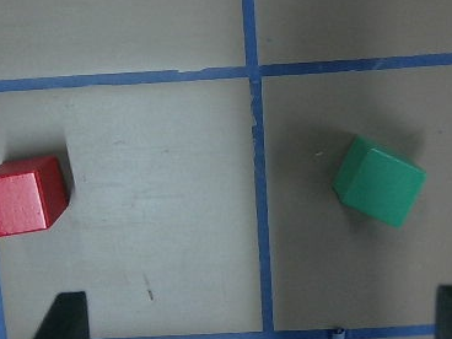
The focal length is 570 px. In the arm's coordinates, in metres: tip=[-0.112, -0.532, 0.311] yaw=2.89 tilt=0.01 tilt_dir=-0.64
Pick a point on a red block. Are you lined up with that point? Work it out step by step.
Red block: at (22, 193)
Going straight down, the gripper lands at: (235, 123)
Offset right in the image ≈ -0.165 m
Offset up in the image ≈ -0.044 m
Image right, in the arm's axes = (cos(yaw), sin(yaw)) = (cos(2.89), sin(2.89)) = (-0.969, 0.249)
Image up, in the arm's axes = (-sin(yaw), cos(yaw)) = (-0.249, -0.969)
Move = offset right × image right + offset up × image up = -0.165 × (-0.969, 0.249) + (-0.044) × (-0.249, -0.969) = (0.171, 0.002) m
New position = tip + move = (-0.112, -0.532) + (0.171, 0.002) = (0.059, -0.530) m
Distance to move = √(0.171² + 0.002²) = 0.171 m
Lined up (within 0.02 m)? 0.171 ≥ 0.02, so no
